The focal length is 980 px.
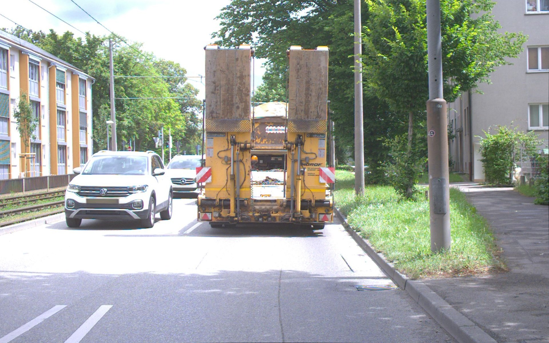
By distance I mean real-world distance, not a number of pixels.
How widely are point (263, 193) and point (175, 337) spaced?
10127mm

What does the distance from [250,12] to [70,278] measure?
31883 millimetres

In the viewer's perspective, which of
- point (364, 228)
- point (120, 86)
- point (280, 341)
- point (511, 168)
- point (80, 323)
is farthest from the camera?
point (120, 86)

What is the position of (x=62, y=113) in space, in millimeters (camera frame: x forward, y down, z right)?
(67399, -3763, -14436)

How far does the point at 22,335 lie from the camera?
8.11 m

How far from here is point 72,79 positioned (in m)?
69.8

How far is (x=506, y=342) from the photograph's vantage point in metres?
7.41

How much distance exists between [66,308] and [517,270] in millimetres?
5294

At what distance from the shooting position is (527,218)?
67.1ft

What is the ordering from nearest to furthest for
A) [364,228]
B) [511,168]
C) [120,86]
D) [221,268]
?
[221,268], [364,228], [511,168], [120,86]

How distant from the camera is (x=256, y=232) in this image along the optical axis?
19030 mm

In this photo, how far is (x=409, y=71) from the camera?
2193cm

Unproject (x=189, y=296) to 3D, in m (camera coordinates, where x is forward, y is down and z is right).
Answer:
(10.41, 1.36, -0.89)

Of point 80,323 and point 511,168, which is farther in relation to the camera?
point 511,168

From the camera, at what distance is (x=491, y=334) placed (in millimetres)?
7812

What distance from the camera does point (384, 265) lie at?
1371cm

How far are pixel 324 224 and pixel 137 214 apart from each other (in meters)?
3.90

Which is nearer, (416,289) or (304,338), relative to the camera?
(304,338)

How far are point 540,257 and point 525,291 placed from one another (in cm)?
309

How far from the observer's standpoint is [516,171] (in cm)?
3831

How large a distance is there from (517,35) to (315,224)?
75.1 feet

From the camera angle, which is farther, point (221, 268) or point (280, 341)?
point (221, 268)

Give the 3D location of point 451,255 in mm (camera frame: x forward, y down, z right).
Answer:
(11892, 1062, 2169)
